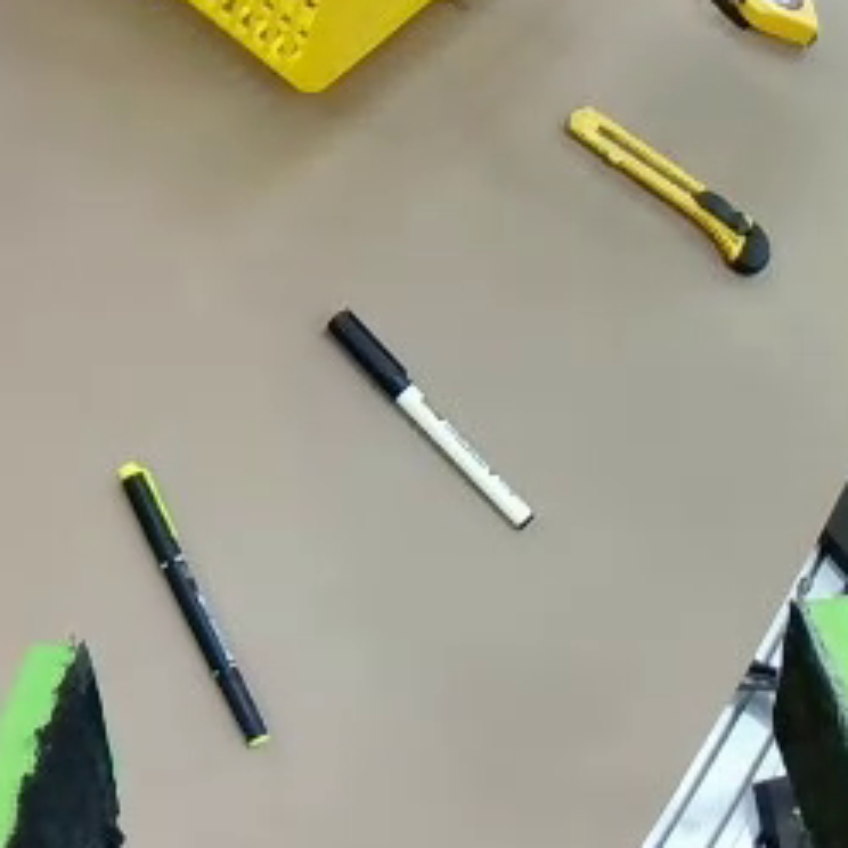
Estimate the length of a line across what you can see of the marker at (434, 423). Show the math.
Real size ~ 13.7 cm
Opposite edges: (335, 316), (526, 522)
Size in pixels = sqrt((526 - 335)**2 + (522 - 316)**2) = 281 px
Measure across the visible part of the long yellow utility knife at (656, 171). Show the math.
Real size ~ 14.6 cm
Opposite edges: (581, 109), (767, 264)
Size in pixels = sqrt((767 - 581)**2 + (264 - 109)**2) = 242 px
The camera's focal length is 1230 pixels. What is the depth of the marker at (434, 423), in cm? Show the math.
Depth = focal length * real size / size in pixels = 1230 * 13.7 / 281 = 60.0 cm
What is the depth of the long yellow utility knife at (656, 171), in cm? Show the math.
Depth = focal length * real size / size in pixels = 1230 * 14.6 / 242 = 74.2 cm
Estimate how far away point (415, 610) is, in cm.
55.5
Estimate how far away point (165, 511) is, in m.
0.542
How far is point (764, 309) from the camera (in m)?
0.710
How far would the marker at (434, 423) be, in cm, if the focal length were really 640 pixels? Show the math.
Depth = focal length * real size / size in pixels = 640 * 13.7 / 281 = 31.2 cm
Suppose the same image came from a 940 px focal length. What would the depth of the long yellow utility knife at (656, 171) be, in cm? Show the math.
Depth = focal length * real size / size in pixels = 940 * 14.6 / 242 = 56.7 cm
